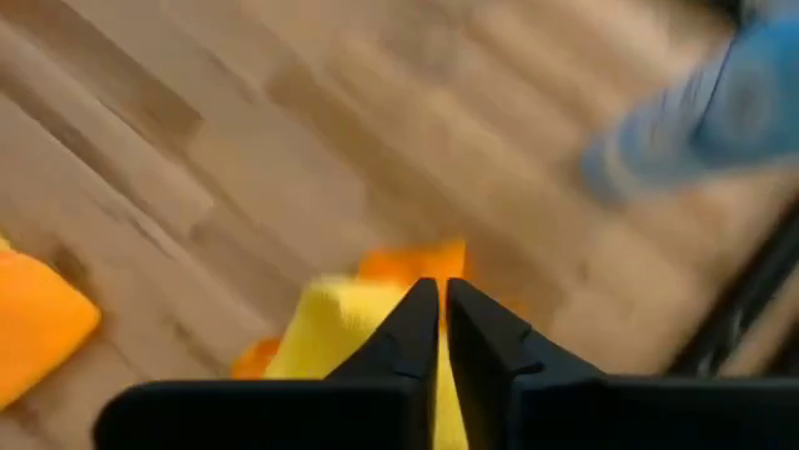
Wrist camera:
- TCP to the orange towel seen at x=48, y=314 along tool axis: 146 mm
- the orange towel seen at x=48, y=314 side relative to gripper (left/right): Left
- Up or down in image to aim the jaws at the orange towel seen at x=48, y=314: Down
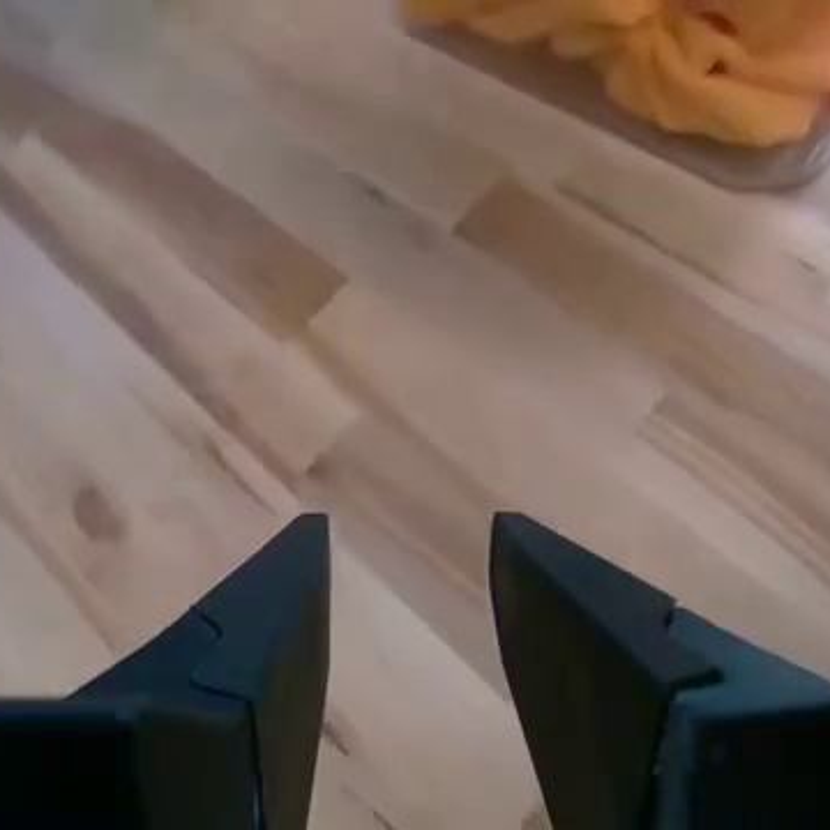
- TCP to the bright yellow fluffy microfiber towel seen at x=722, y=68 along tool axis: 216 mm
- the bright yellow fluffy microfiber towel seen at x=722, y=68 side relative to gripper (left/right): Right
- Up or down in image to aim the jaws at the bright yellow fluffy microfiber towel seen at x=722, y=68: Up
